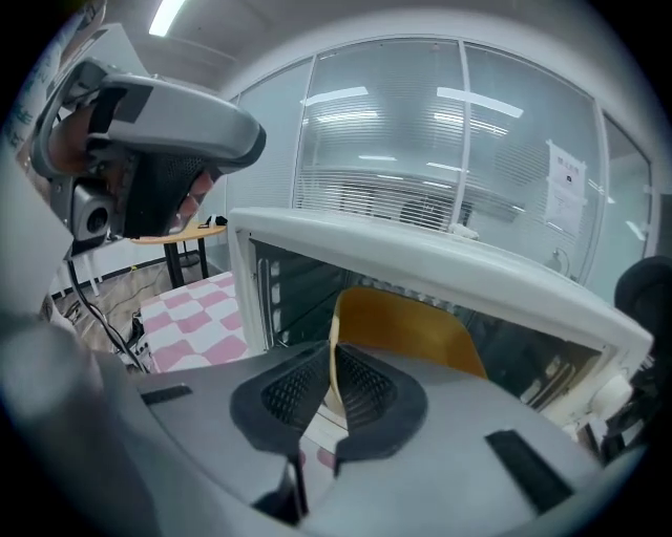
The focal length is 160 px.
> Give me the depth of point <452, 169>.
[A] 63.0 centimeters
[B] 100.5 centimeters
A
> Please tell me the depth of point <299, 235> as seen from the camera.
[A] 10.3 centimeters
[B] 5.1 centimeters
A
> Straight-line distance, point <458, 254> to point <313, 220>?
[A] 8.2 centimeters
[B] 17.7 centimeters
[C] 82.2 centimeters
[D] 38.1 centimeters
A
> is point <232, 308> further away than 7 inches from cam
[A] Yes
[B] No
A
